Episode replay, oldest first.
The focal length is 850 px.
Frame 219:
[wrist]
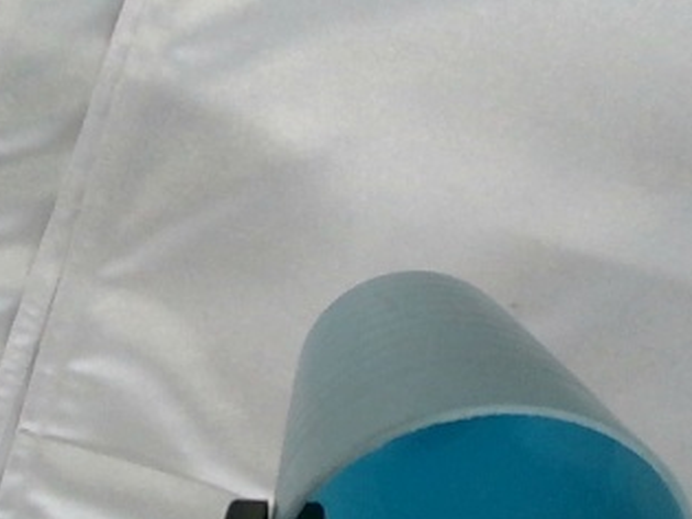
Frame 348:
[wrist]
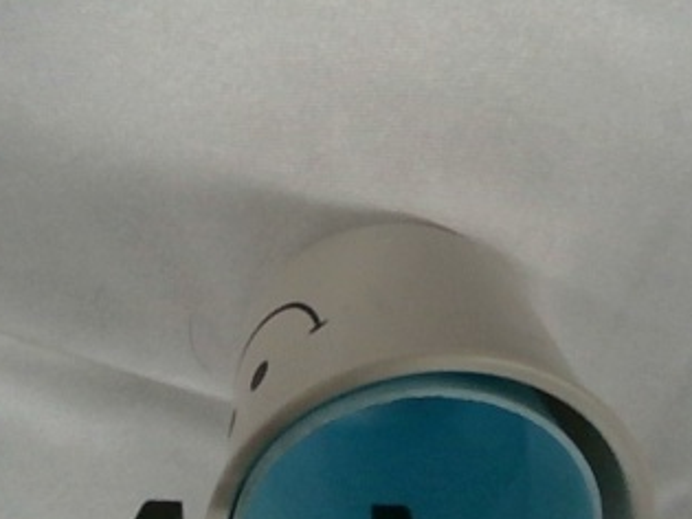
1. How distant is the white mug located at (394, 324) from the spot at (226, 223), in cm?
7.7
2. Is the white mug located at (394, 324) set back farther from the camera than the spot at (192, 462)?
no
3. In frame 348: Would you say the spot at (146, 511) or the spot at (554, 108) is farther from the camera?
spot at (554, 108)
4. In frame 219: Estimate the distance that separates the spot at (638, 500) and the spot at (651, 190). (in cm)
14.9
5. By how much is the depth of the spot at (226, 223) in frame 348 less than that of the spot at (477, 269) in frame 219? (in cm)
7.9
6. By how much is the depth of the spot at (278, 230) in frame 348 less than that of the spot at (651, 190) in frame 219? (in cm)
6.5
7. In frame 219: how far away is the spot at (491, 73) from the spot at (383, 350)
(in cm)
14.3
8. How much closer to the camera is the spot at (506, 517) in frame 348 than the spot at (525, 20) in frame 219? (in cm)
8.4
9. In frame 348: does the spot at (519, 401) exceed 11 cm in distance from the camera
yes
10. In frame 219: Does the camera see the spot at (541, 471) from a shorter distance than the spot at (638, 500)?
no
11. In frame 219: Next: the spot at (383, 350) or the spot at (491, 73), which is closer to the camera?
spot at (383, 350)
